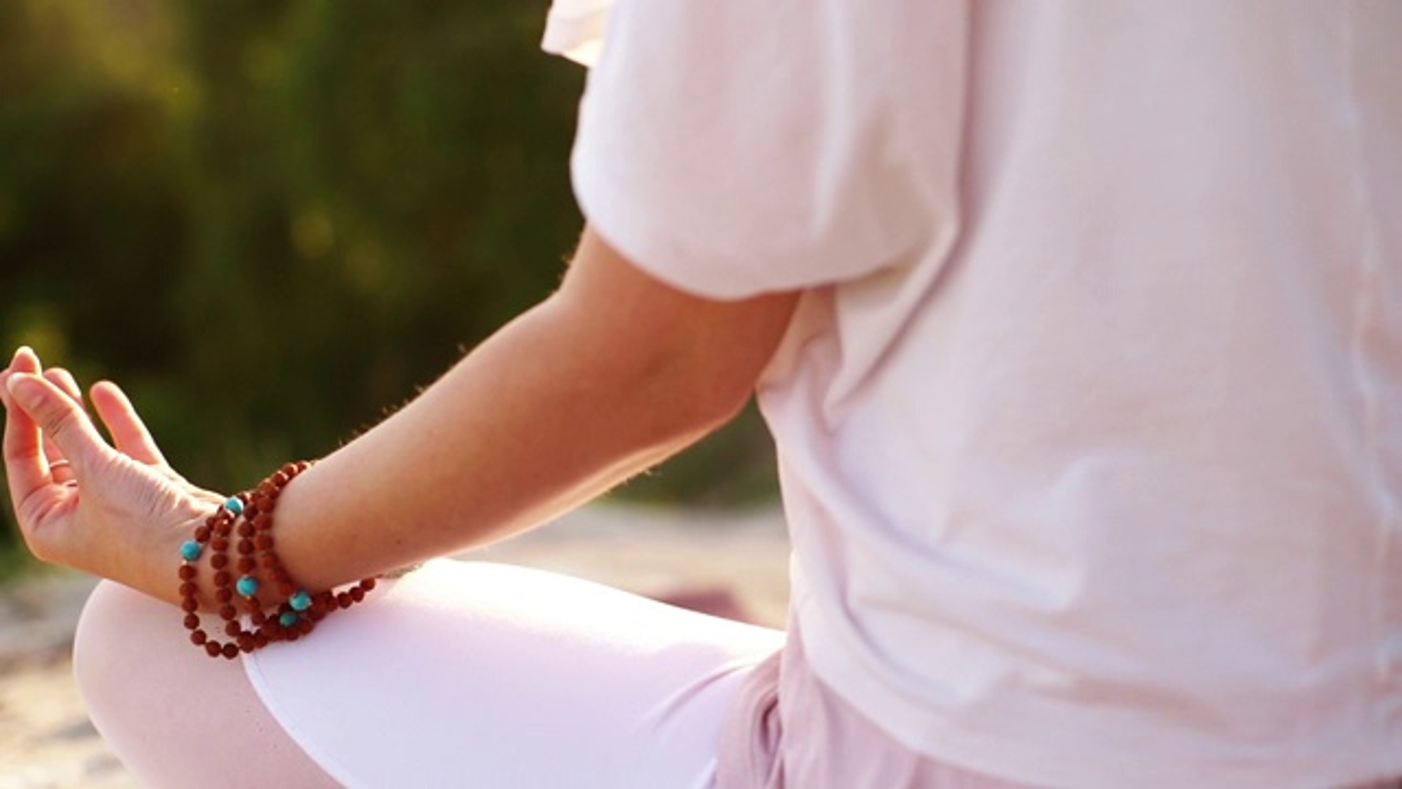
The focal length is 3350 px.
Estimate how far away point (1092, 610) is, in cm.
135.1
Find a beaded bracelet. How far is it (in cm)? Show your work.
Pixel: (248, 570)
Edge pixels: (239, 494), (263, 645)
Apparent span = sqrt((263 - 239)^2 + (645 - 494)^2) = 153 px
Real span ≈ 7.0 cm
Distance = focal length * real span / apparent span = 3350 * 7.0 / 153 = 153.3 cm
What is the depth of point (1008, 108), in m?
1.340
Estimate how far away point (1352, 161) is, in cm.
136.0
